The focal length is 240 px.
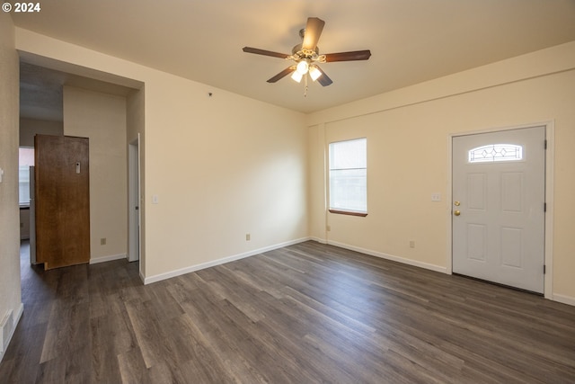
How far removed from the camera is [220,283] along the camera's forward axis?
3.28 m

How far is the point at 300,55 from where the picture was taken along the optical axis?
2.27 m

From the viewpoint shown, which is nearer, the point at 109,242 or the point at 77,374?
the point at 77,374

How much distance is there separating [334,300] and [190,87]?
3.66 meters

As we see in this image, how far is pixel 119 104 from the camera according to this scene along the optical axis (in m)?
4.37

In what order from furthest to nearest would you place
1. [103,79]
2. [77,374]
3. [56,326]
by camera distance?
[103,79], [56,326], [77,374]

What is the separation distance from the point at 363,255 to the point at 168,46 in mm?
4373

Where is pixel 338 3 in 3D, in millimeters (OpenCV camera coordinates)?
(436, -1622, 2029)

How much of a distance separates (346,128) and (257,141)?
6.01 feet

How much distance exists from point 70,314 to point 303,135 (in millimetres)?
4773

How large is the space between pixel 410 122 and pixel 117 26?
4090 mm

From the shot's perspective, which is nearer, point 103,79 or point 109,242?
point 103,79

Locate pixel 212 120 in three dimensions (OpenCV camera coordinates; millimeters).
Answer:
(-1243, -1191, 3912)

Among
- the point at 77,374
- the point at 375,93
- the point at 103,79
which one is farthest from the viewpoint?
the point at 375,93

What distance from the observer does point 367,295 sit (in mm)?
2928

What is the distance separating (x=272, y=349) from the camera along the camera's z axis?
6.59ft

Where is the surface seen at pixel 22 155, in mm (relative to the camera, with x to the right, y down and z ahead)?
(-7118, -988, 6328)

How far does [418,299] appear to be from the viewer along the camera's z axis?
2816 mm

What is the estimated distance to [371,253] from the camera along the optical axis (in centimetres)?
448

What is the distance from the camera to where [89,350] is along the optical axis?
2.00 meters

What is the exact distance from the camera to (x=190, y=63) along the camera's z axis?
310 cm

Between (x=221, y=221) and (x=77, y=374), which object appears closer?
(x=77, y=374)

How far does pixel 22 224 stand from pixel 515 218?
9876 millimetres
